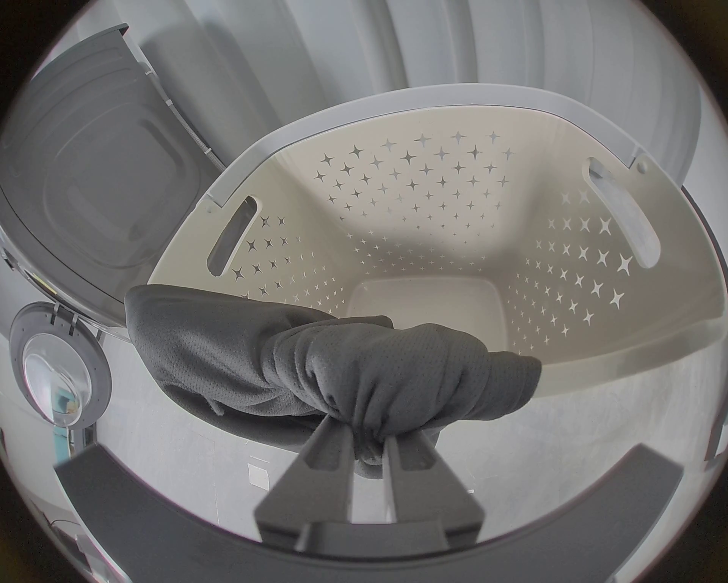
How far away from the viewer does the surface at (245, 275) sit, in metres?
About 0.20 m
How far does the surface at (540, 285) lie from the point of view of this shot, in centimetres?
About 21 cm
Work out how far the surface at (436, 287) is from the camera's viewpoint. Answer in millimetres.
About 405 mm
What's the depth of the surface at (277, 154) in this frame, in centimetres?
About 21 cm
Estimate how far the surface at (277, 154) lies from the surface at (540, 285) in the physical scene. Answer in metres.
About 0.39 m
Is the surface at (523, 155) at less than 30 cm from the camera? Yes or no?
Yes
